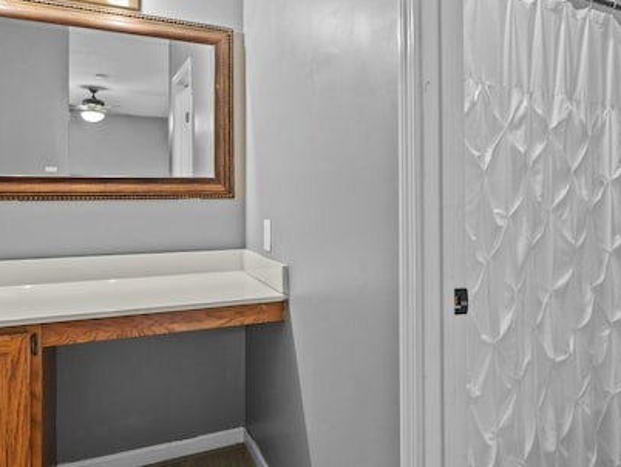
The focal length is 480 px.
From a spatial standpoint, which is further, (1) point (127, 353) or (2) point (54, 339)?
(1) point (127, 353)

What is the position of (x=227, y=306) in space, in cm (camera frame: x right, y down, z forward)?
(-29, 25, 173)

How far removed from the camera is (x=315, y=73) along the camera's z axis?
1473mm

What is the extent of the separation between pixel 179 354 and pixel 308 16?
1.55m

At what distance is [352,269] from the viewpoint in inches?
52.0

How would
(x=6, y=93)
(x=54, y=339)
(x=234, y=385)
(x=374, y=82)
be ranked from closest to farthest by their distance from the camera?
(x=374, y=82), (x=54, y=339), (x=6, y=93), (x=234, y=385)

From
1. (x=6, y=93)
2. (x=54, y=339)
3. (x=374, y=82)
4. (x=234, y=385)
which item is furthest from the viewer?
(x=234, y=385)

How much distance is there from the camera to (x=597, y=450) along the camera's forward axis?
184cm

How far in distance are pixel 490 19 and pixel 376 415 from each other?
127 centimetres

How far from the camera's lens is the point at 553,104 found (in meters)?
1.66

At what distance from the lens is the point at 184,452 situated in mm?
2262

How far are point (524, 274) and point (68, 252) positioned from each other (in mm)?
1775

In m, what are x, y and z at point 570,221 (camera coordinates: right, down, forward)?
(0.94, -0.05, 1.72)

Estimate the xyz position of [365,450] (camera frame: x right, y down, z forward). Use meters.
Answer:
(0.14, 0.55, 1.29)

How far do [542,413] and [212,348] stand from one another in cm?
139

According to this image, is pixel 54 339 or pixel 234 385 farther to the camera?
pixel 234 385

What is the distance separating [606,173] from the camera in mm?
1797

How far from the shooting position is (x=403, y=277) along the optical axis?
1.06m

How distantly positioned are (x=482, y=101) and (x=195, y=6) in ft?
4.60

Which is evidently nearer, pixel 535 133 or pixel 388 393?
pixel 388 393

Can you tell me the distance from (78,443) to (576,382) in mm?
1971

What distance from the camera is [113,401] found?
83.9 inches

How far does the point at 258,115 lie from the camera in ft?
6.67
